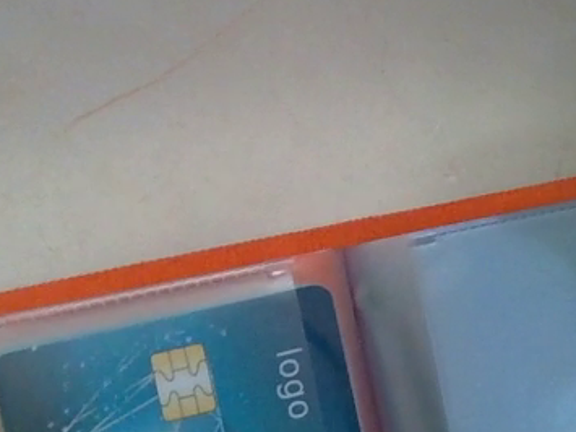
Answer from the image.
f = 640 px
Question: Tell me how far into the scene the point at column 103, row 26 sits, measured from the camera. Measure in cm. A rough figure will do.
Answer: Looks like 12 centimetres.

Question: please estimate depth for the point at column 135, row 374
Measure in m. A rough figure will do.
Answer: 0.11 metres, roughly.

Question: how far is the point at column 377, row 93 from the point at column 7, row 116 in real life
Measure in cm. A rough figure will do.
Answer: Approximately 7 centimetres.

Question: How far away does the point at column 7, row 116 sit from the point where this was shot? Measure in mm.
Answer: Somewhere near 116 millimetres.

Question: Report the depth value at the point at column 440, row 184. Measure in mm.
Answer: 127 millimetres or so.

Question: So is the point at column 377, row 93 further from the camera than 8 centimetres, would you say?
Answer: Yep

